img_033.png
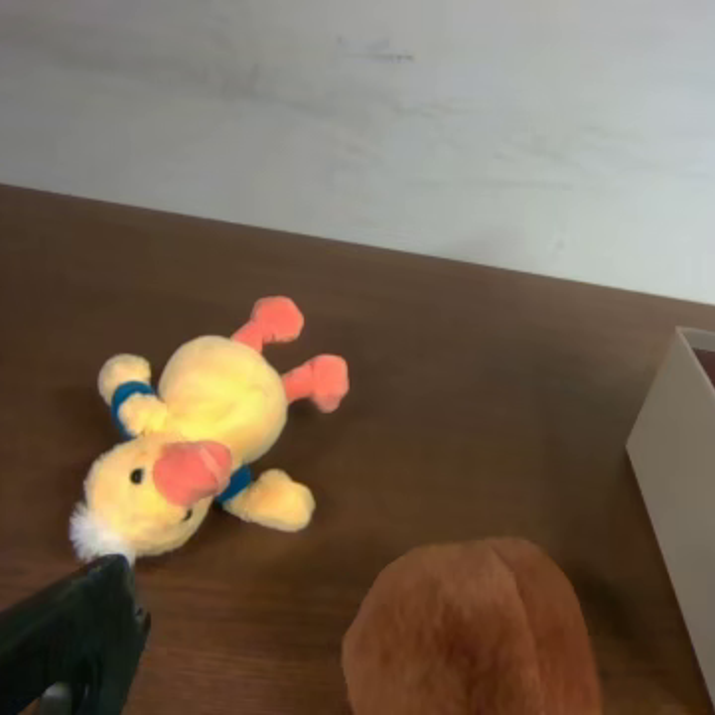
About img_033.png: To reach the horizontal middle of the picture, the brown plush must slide left.
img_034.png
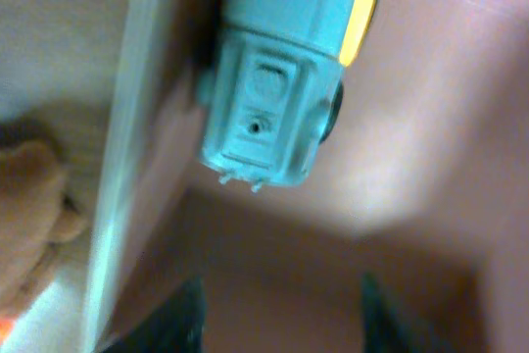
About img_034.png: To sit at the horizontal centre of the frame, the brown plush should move right.
